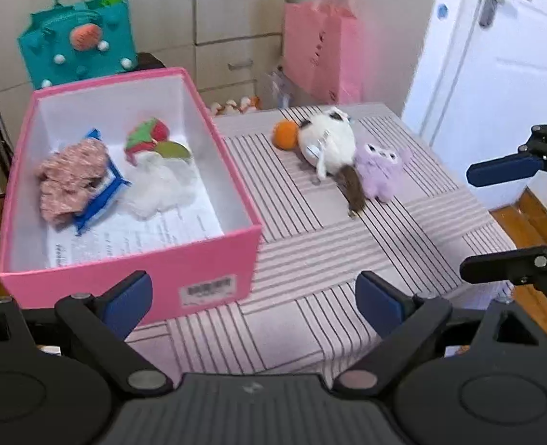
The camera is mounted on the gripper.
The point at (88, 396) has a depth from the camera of 5cm.
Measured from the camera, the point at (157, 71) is 42cm away.
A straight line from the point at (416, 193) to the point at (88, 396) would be 50cm long.
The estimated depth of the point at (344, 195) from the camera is 47cm.
